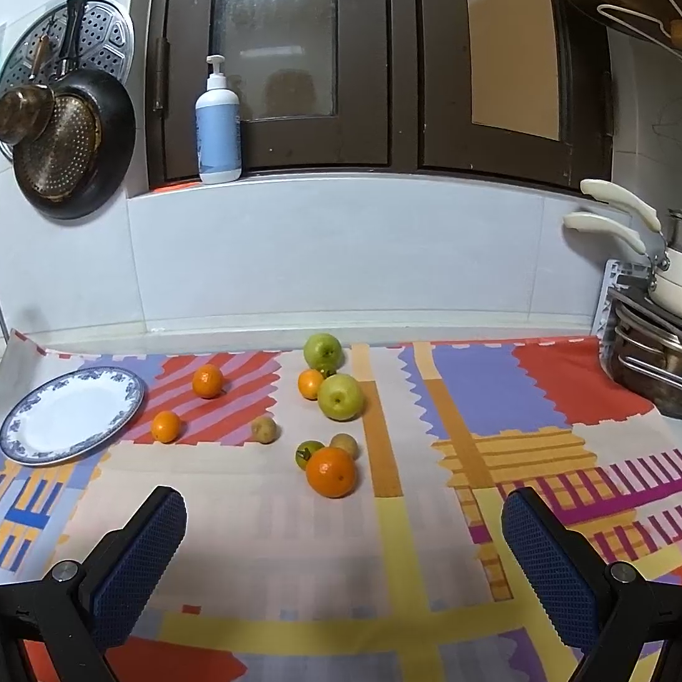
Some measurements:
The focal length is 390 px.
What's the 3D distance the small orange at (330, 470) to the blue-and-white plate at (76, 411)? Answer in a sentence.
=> I get 13.9 inches.
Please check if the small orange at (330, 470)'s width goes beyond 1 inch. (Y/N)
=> Y
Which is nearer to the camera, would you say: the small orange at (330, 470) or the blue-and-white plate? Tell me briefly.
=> Going with the small orange.
